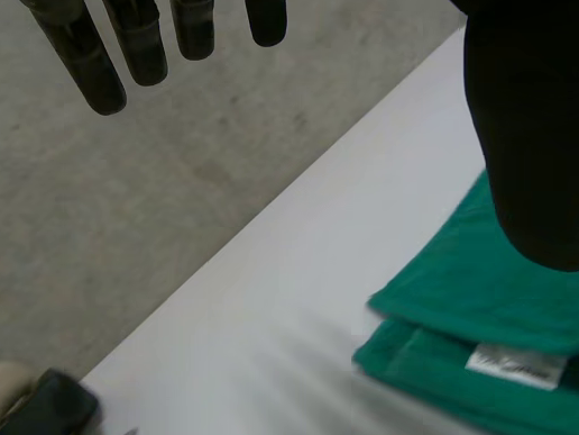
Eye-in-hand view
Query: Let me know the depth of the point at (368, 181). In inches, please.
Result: 21.9 in.
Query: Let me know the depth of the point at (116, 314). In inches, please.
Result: 25.3 in.
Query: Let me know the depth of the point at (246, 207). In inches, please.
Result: 28.5 in.
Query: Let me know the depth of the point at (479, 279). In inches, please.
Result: 12.1 in.
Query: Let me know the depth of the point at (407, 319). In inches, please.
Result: 12.4 in.
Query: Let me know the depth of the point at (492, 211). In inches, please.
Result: 14.1 in.
